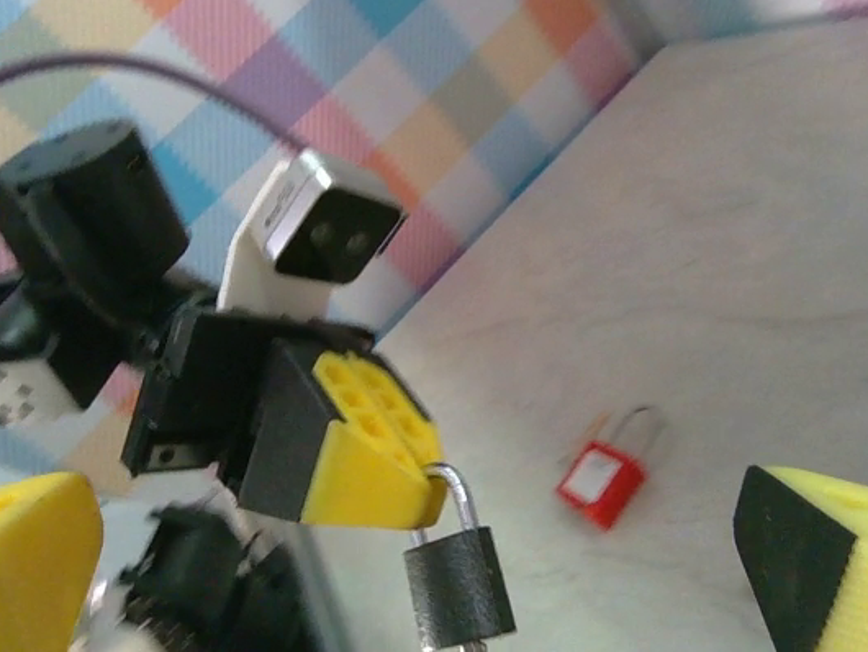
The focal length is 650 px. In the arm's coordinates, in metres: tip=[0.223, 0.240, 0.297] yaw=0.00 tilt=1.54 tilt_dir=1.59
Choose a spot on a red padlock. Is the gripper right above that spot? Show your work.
Red padlock: at (605, 475)
Spot straight below the gripper: below the picture
Error right in the picture ≈ -0.050 m
Error up in the picture ≈ 0.228 m
Picture right, in the arm's axes = (cos(yaw), sin(yaw)) = (cos(0.00), sin(0.00)) = (1.000, 0.000)
Picture up, in the arm's axes = (-sin(yaw), cos(yaw)) = (0.000, 1.000)
Move = error right × picture right + error up × picture up = -0.050 × (1.000, 0.000) + 0.228 × (0.000, 1.000) = (-0.050, 0.228) m
Goal = tip + move = (0.223, 0.240) + (-0.050, 0.228) = (0.173, 0.468) m
Length of the move = √((-0.050)² + 0.228²) = 0.233 m
Lined up (within 0.02 m)? 0.233 ≥ 0.02, so no
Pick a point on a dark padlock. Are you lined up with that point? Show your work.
Dark padlock: at (464, 610)
Spot straight below the gripper: below the picture
Error right in the picture ≈ -0.048 m
Error up in the picture ≈ 0.047 m
Picture right, in the arm's axes = (cos(yaw), sin(yaw)) = (cos(0.00), sin(0.00)) = (1.000, 0.000)
Picture up, in the arm's axes = (-sin(yaw), cos(yaw)) = (0.000, 1.000)
Move = error right × picture right + error up × picture up = -0.048 × (1.000, 0.000) + 0.047 × (0.000, 1.000) = (-0.048, 0.047) m
Goal = tip + move = (0.223, 0.240) + (-0.048, 0.047) = (0.175, 0.287) m
Length of the move = √((-0.048)² + 0.047²) = 0.067 m
Lined up (within 0.02 m)? 0.067 ≥ 0.02, so no
